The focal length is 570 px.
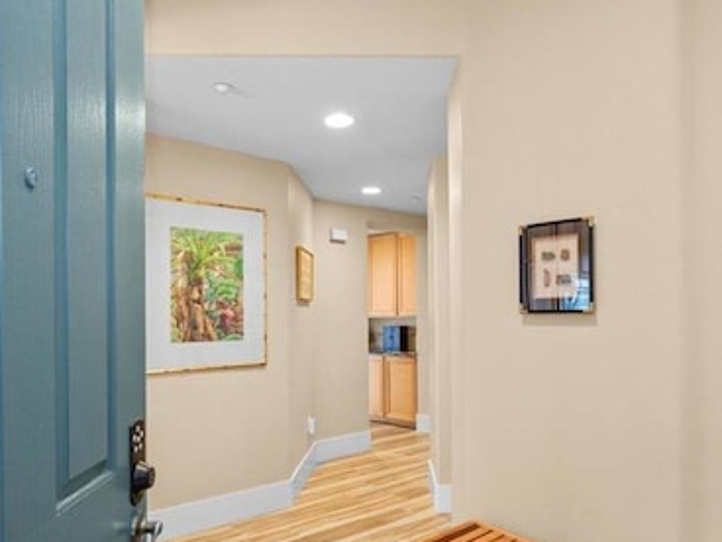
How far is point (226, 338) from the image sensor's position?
3607 millimetres

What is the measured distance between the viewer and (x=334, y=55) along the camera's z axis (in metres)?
2.36

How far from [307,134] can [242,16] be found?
1.05m

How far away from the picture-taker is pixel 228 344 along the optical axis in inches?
142

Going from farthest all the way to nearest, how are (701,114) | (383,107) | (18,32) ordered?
1. (383,107)
2. (701,114)
3. (18,32)

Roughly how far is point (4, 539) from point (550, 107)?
6.38 feet

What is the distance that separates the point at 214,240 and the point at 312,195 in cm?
149

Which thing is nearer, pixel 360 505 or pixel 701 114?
pixel 701 114

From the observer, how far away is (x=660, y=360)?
1.69 metres

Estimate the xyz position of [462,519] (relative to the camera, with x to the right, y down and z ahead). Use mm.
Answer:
(424, 1045, 2304)

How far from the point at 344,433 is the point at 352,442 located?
0.44 feet

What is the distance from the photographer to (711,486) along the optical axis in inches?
58.4

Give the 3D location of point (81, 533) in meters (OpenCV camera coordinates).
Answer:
(-0.42, 0.40, 0.83)

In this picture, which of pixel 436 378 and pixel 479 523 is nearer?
pixel 479 523

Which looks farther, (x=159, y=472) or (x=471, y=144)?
(x=159, y=472)

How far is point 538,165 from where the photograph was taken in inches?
80.1

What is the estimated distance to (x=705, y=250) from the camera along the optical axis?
5.09ft

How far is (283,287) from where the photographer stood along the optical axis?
13.2 feet

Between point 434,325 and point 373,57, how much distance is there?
75.8 inches

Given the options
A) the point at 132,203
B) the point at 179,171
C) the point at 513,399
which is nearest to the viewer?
the point at 132,203

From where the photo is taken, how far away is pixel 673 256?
5.52 feet

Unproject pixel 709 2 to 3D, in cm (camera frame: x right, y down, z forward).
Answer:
(94, -71, 158)

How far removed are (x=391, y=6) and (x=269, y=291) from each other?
6.94ft
